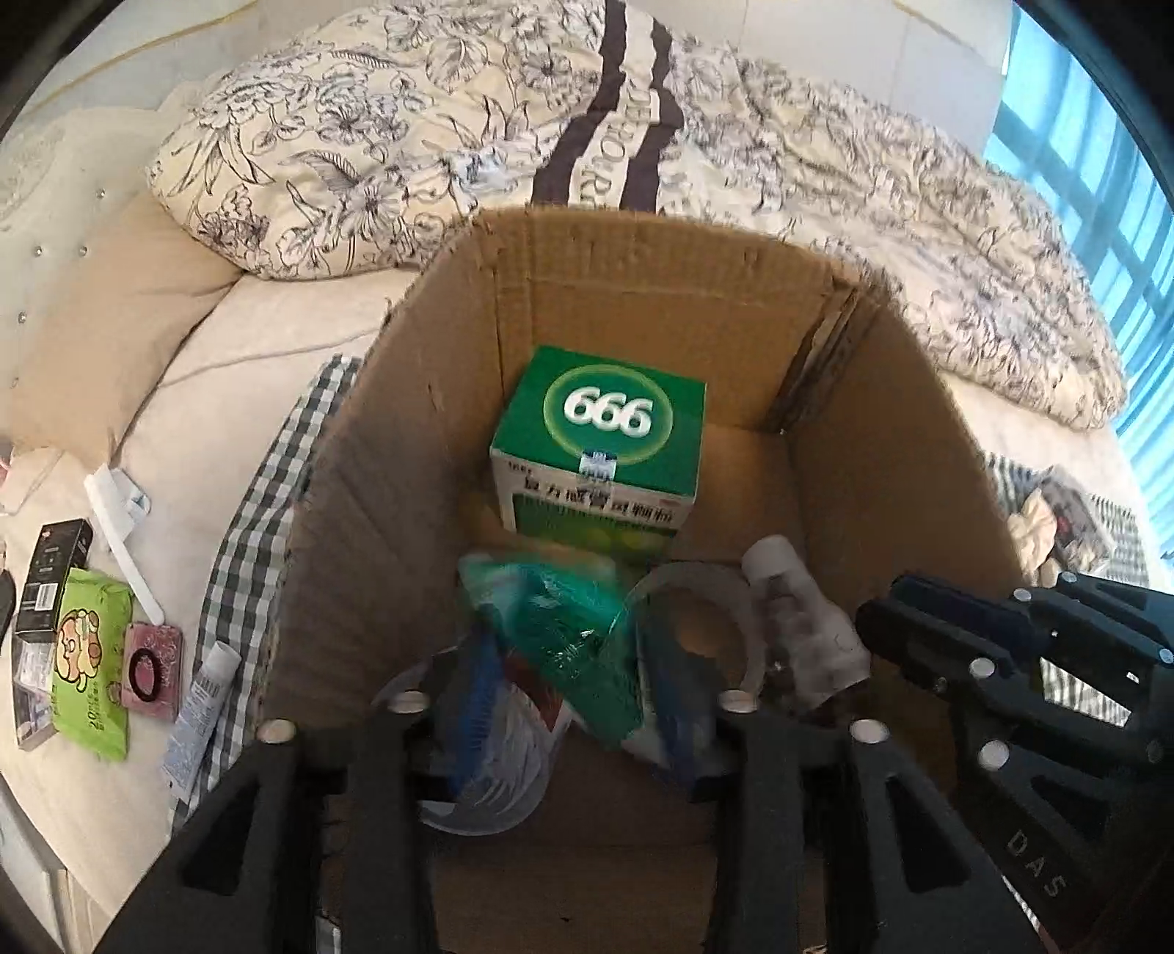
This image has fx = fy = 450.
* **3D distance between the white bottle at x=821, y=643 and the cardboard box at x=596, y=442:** 14 cm
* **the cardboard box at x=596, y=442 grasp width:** 9 cm
